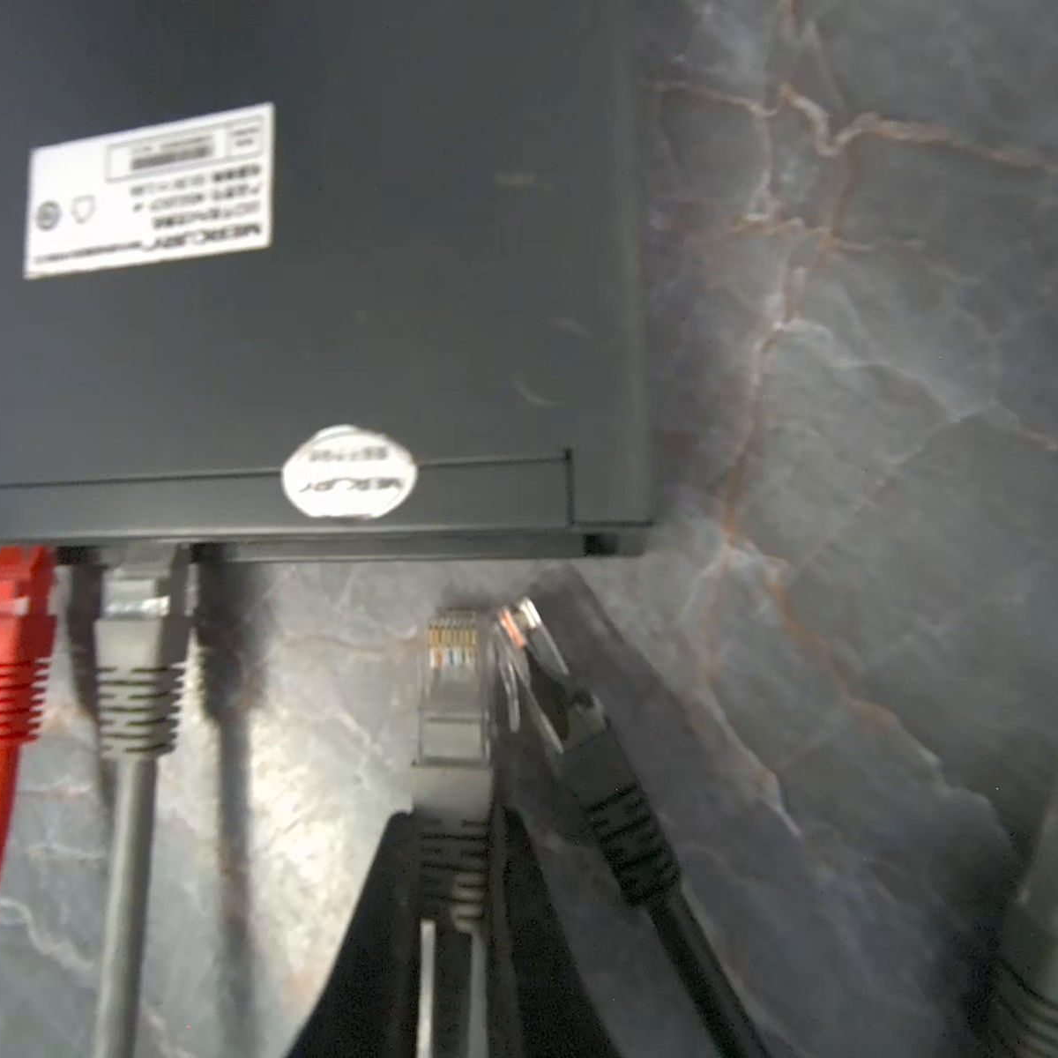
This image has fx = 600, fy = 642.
- If the camera were level and pointing due north, would the flat black switch be toward the west or east?
- West.
- Suppose the photo fades out column by column, beginning on the left. Is the flat black switch gone before the middle of the picture?
- Yes.
- Which side of the photo, bottom or top, should a crop start from so that the flat black switch disappears before the grey plastic plug?
- Top.
